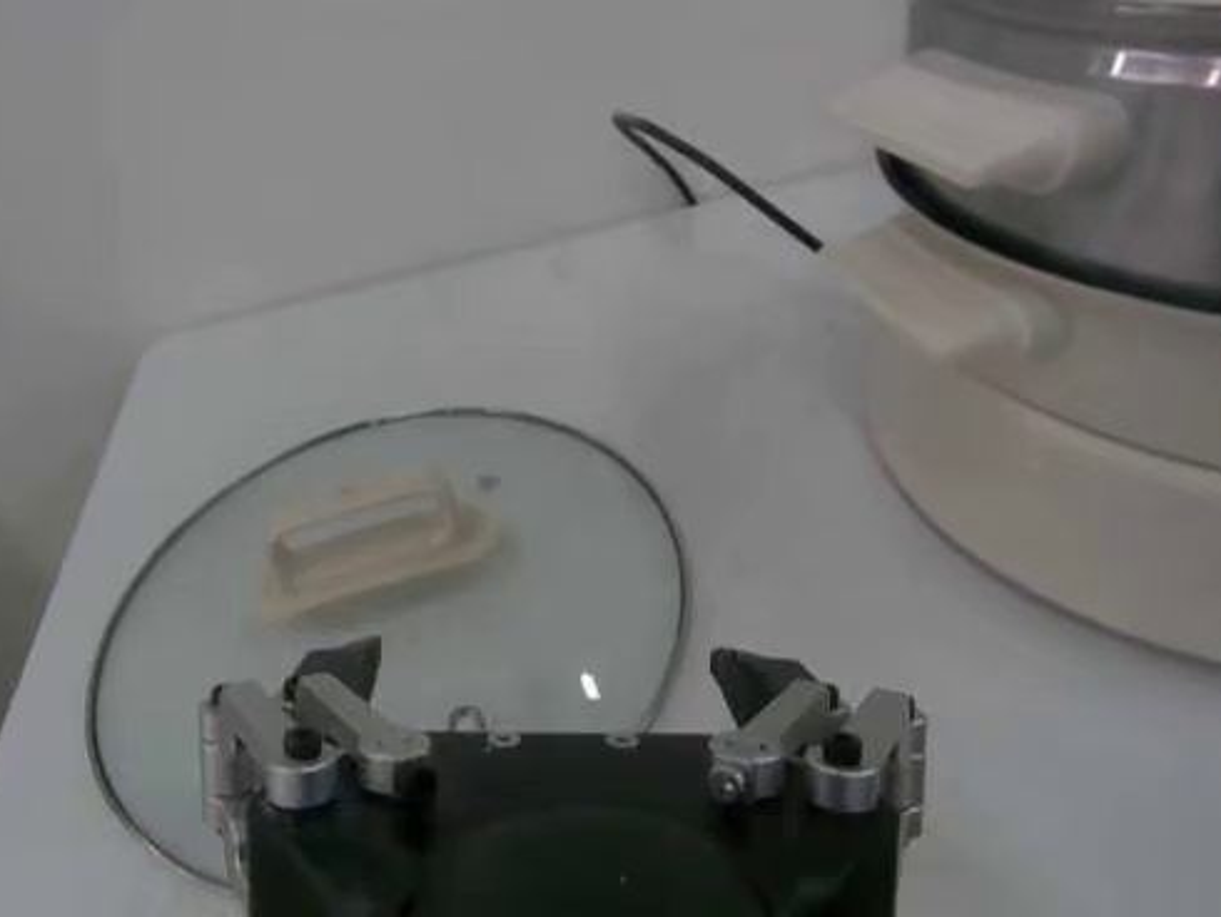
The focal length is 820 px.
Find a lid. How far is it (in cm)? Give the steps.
Position in the image: (454, 534)
Endpoints: (89, 727), (666, 514)
Apparent size = sqrt((666 - 89)^2 + (727 - 514)^2) = 615 px
Physical size: about 28.2 cm
Distance = focal length * physical size / apparent size = 820 * 28.2 / 615 = 37.6 cm
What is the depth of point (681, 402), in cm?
47.5
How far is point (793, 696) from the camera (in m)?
0.176
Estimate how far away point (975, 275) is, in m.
0.276
